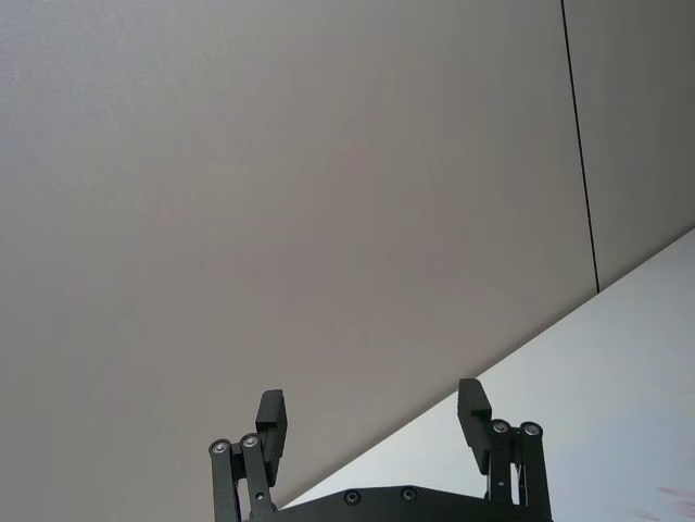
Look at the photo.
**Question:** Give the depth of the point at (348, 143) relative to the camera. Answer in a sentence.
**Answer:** Seen from the camera, the point at (348, 143) lies at a depth of 0.415 metres.

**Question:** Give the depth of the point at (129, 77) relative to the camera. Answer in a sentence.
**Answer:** Seen from the camera, the point at (129, 77) lies at a depth of 0.327 metres.

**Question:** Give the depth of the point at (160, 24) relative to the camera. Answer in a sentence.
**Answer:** Seen from the camera, the point at (160, 24) lies at a depth of 0.332 metres.

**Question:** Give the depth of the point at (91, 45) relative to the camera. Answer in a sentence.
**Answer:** Seen from the camera, the point at (91, 45) lies at a depth of 0.314 metres.

